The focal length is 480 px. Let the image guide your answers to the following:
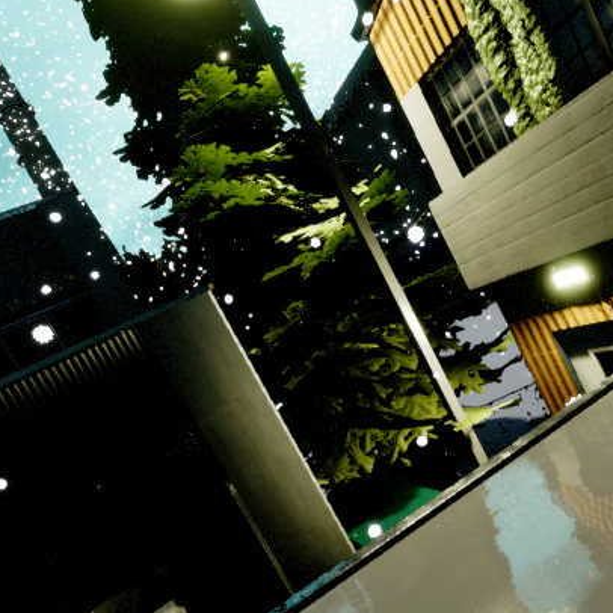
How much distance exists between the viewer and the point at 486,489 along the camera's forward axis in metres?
1.42

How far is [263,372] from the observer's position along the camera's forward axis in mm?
8866

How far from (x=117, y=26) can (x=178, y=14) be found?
1129 millimetres

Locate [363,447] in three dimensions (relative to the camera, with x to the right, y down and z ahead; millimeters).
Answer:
(959, 2393, 7784)

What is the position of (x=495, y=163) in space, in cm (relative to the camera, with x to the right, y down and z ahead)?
(243, -176, 631)

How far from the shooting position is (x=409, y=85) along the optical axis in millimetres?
7336

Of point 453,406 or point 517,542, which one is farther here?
point 453,406

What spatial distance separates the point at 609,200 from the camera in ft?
17.1

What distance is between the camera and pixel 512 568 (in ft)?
3.28

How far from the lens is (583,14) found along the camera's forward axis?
5.14 m

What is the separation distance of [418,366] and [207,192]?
211 inches

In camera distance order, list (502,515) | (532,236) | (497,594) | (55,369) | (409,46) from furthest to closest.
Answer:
(409,46) → (532,236) → (55,369) → (502,515) → (497,594)

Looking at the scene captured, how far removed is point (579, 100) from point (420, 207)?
27.5 metres

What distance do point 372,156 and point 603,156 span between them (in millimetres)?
30101

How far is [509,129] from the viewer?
250 inches

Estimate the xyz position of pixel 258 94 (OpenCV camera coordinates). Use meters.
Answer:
(-0.80, -3.65, 9.21)

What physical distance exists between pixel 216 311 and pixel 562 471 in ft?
17.1

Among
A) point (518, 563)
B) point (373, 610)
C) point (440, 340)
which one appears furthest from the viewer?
point (440, 340)

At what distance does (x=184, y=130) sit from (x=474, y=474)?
8.68m

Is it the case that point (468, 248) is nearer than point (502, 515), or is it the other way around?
point (502, 515)

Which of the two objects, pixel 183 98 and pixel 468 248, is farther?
pixel 183 98

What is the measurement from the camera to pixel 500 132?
648cm

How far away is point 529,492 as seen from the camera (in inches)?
50.6
